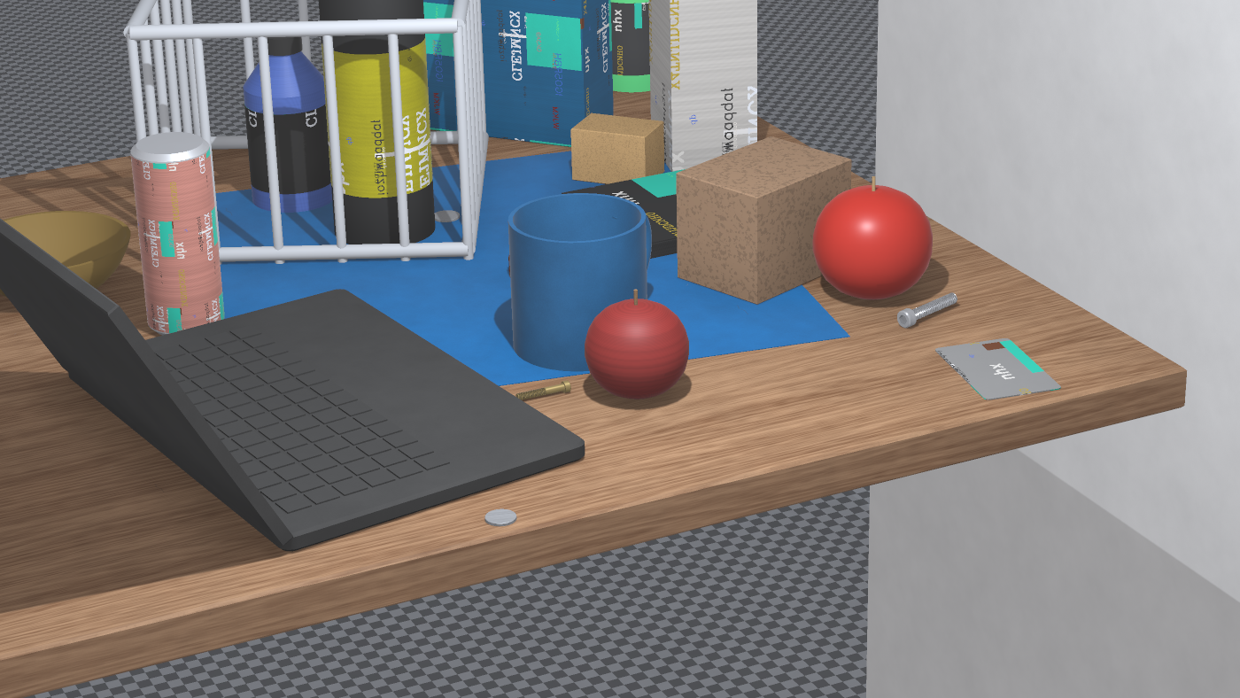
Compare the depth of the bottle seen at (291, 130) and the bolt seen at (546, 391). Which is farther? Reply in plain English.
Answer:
Looks like the bottle.
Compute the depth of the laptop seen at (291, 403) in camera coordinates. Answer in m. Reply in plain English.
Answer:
Looks like 1.73 m.
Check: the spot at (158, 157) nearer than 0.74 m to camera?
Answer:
no
